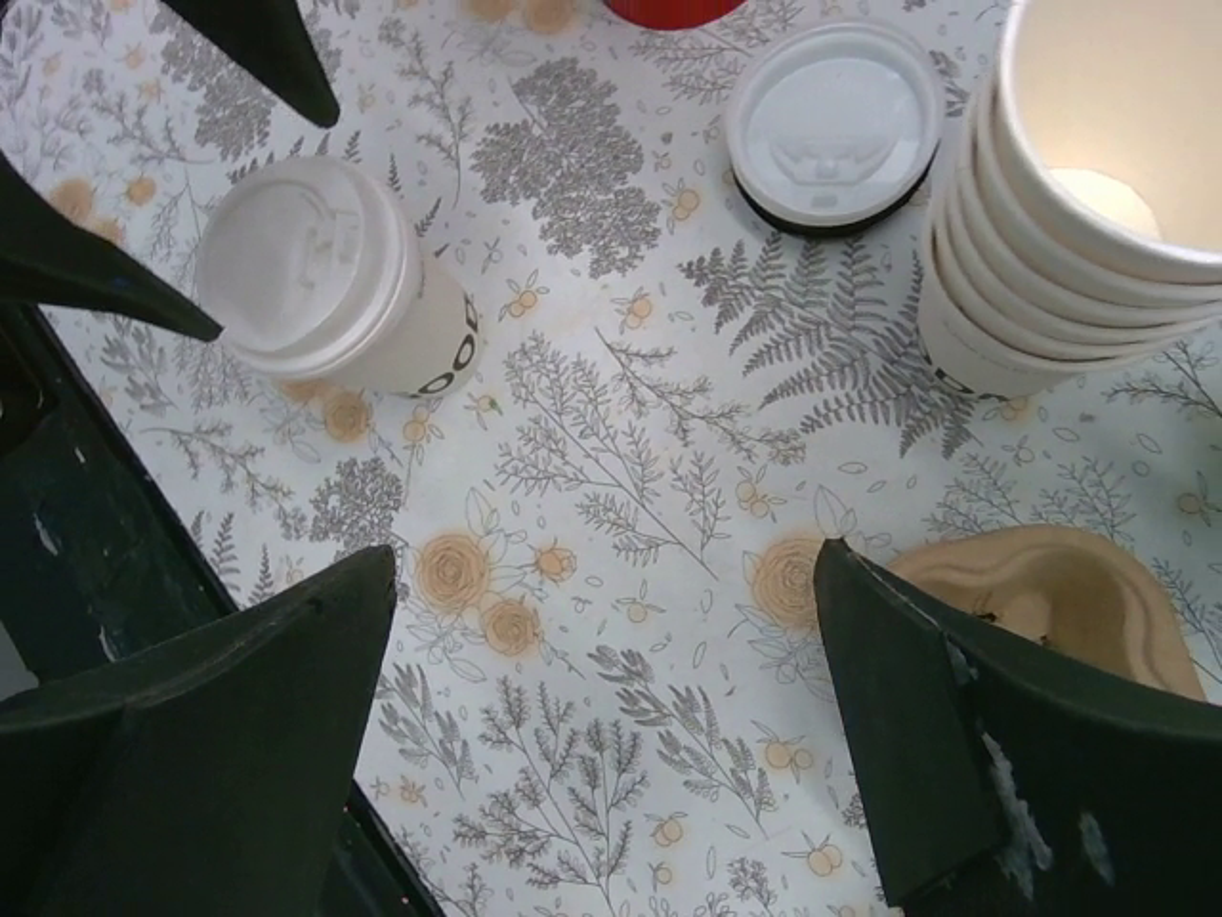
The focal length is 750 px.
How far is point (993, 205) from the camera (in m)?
0.18
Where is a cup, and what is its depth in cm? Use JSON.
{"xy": [319, 285], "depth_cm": 27.5}
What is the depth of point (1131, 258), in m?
0.15
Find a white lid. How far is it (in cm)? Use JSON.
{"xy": [833, 119], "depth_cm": 33.4}
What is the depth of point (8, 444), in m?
0.46
